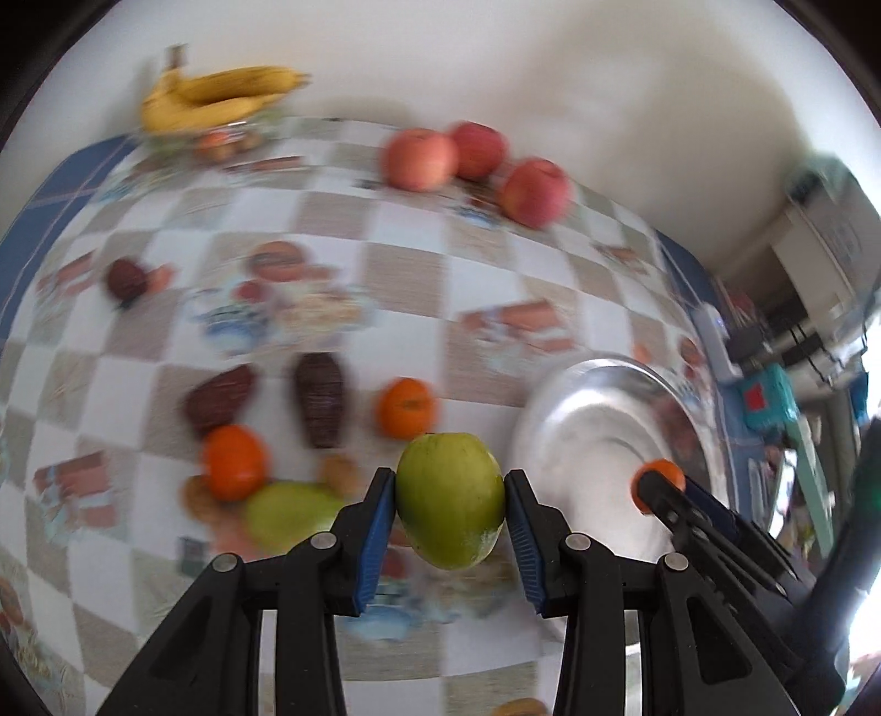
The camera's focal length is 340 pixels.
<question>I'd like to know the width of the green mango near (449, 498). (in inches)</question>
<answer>1.4 in</answer>
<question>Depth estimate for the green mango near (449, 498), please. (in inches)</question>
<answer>4.0 in</answer>
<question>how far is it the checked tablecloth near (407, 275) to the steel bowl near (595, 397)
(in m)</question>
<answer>0.179 m</answer>
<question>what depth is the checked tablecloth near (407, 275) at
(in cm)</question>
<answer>24.8 cm</answer>
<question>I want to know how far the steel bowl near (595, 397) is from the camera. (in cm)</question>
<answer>26.0 cm</answer>
